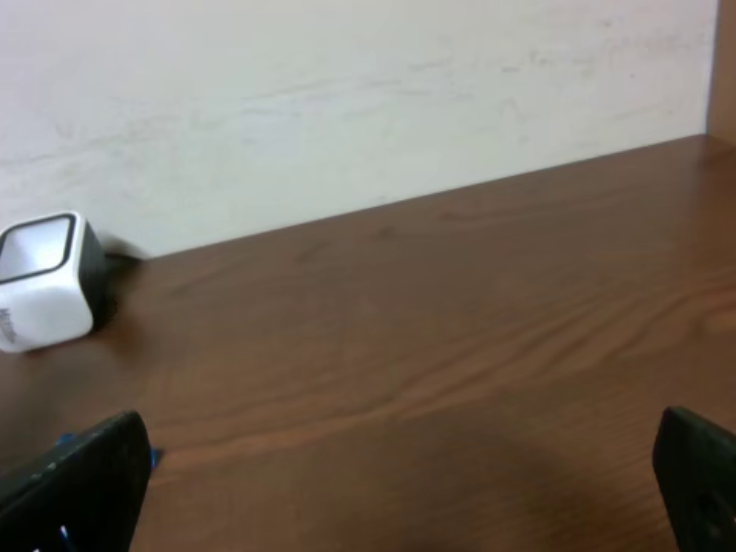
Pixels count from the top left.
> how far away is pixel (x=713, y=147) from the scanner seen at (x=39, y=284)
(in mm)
751
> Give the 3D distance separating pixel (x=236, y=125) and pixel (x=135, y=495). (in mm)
515
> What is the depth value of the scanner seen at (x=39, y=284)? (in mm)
458
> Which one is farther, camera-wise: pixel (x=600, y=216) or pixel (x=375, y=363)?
pixel (x=600, y=216)
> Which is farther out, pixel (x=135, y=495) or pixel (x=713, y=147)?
pixel (x=713, y=147)
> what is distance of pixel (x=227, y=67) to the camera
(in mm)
525
